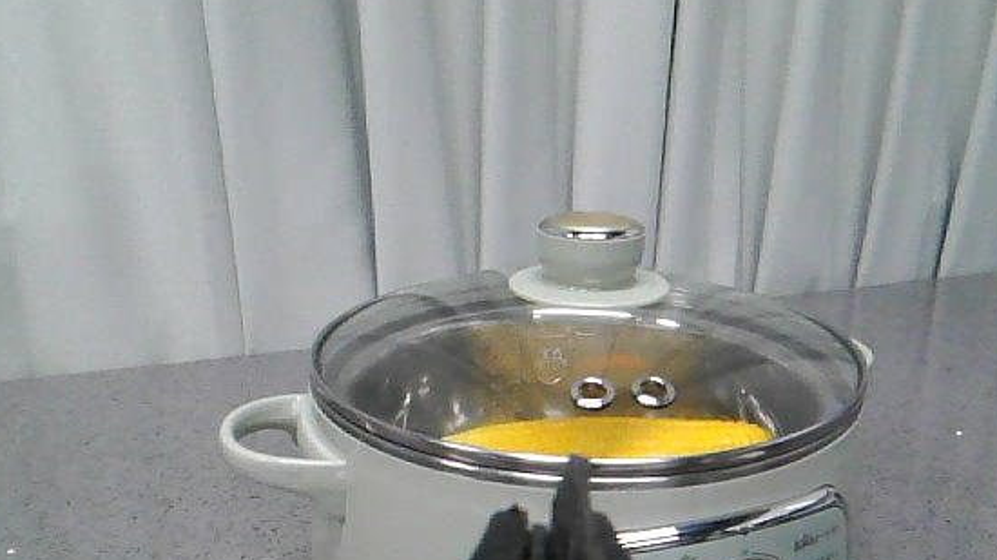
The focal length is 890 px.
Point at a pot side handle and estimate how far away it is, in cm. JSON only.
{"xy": [318, 473], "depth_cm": 33.0}
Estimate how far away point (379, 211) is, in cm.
78.0
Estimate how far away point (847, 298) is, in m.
0.987
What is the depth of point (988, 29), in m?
0.944
